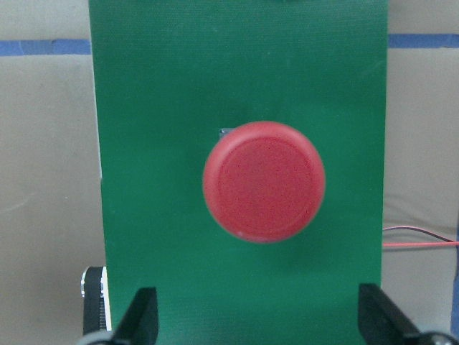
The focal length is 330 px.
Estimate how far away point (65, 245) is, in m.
0.249
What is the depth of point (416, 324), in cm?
26.5
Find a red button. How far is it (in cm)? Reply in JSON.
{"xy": [265, 175], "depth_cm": 13.6}
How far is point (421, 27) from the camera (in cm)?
23.8
